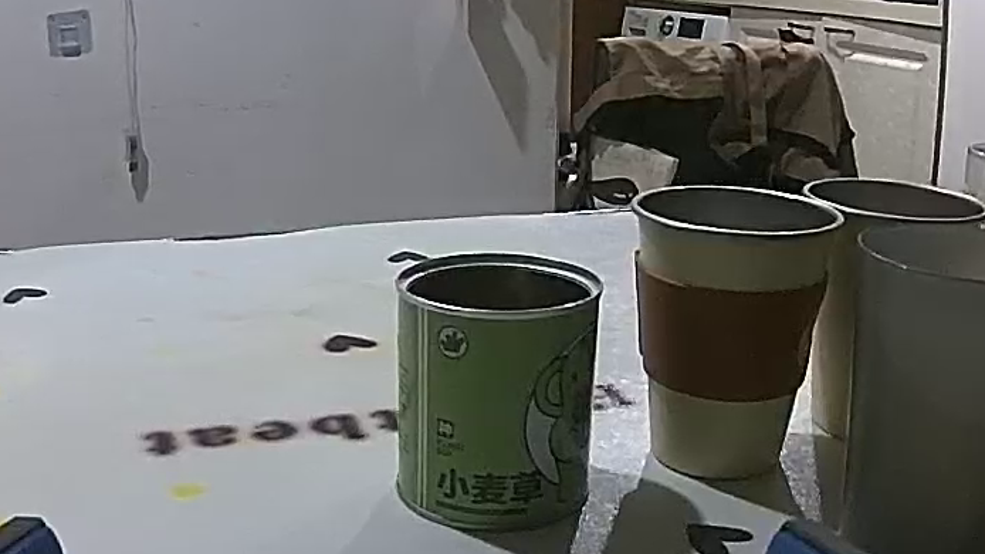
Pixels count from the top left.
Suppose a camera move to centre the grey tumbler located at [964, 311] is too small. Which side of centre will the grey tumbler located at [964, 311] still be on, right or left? Right.
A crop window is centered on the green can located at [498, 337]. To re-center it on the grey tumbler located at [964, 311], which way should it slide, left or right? Right.
